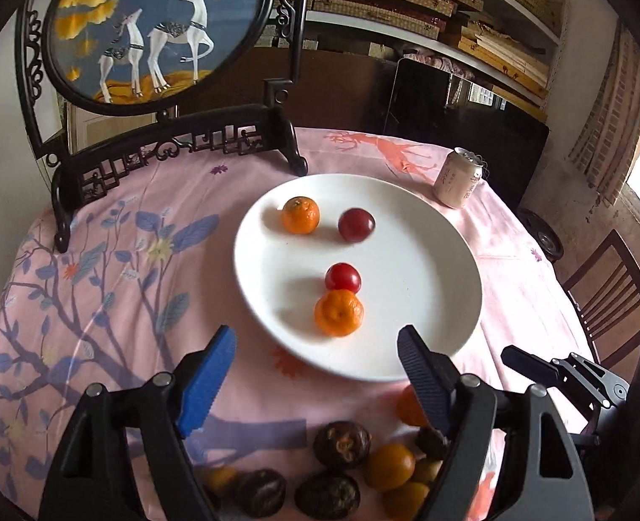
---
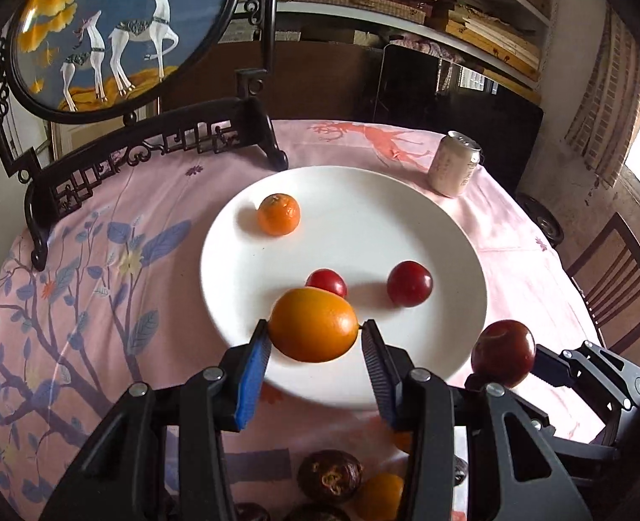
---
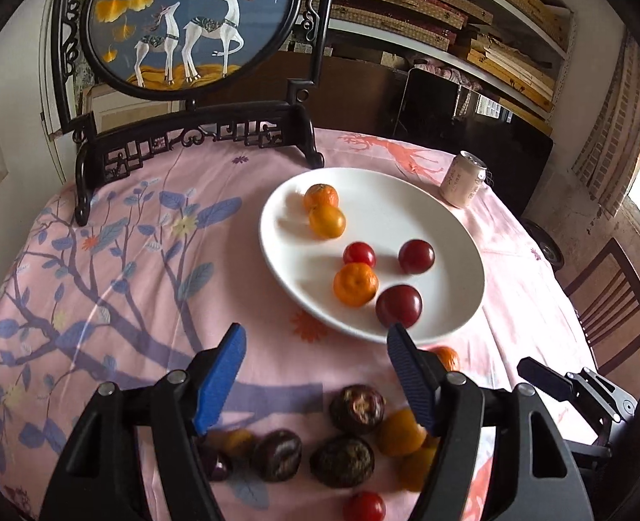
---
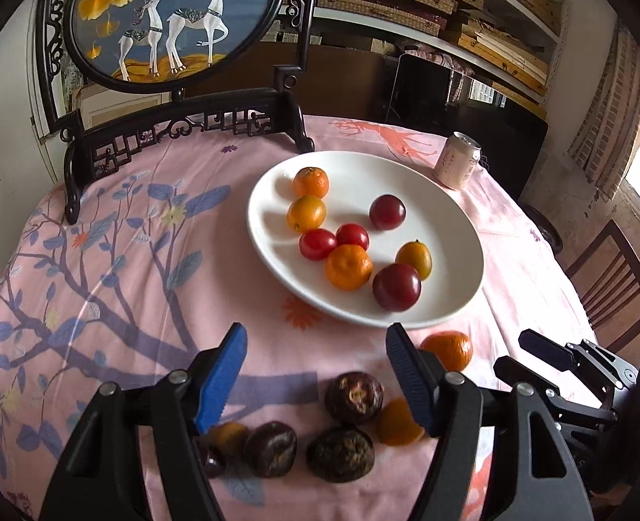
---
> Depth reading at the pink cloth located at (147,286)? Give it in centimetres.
19.5 centimetres.
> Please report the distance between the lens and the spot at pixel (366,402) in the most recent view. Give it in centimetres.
15.1 centimetres.
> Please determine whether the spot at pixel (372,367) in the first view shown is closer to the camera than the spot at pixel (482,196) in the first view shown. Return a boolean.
True
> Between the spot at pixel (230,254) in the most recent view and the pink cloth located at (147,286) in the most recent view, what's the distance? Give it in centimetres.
8.5 centimetres.
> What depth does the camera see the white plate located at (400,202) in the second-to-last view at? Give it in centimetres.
34.2 centimetres.
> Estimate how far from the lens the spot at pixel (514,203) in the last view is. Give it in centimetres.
40.1 centimetres.
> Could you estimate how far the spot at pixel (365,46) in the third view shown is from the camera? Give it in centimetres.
86.2 centimetres.
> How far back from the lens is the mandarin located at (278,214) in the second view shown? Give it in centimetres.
22.4 centimetres.
